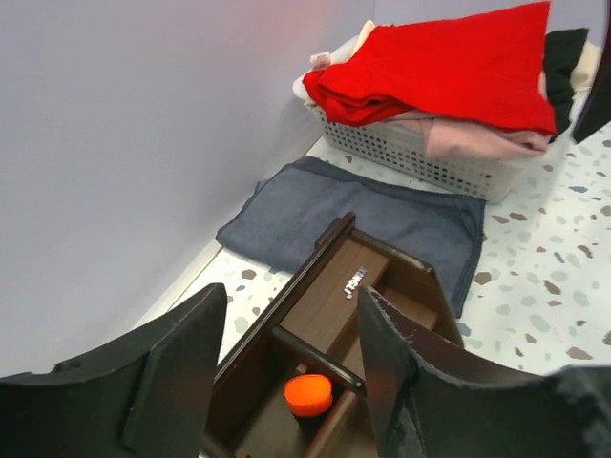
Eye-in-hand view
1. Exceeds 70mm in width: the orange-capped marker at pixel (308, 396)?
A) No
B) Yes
A)
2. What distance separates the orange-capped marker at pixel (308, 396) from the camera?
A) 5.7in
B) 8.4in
B)
